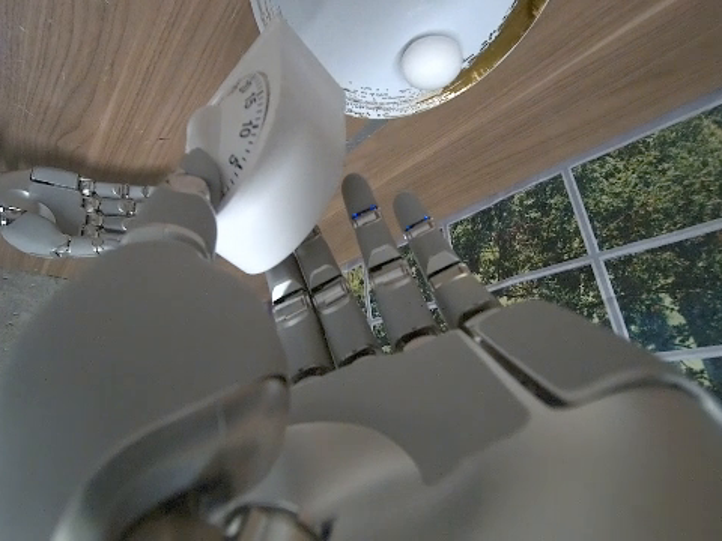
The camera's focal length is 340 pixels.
Q: What's the depth of the white egg at column 433, row 62 in this frame? Measure in cm.
A: ~33.1 cm
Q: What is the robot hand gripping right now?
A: It's holding a white object with a numbered dial on it, which looks like a kitchen timer.
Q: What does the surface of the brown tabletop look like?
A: It has a streaky wood grain pattern.
Q: Estimate the distance that separates the white egg at column 433, row 62 and the plate at column 479, row 53. Measure in cm.
A: ~6.2 cm
Q: distance from the spot at pixel column 131, row 74 to the spot at pixel column 23, row 304? Measure in cm.
A: ~66.7 cm
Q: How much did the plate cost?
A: The photo can't show what the plate cost, so I can't tell.
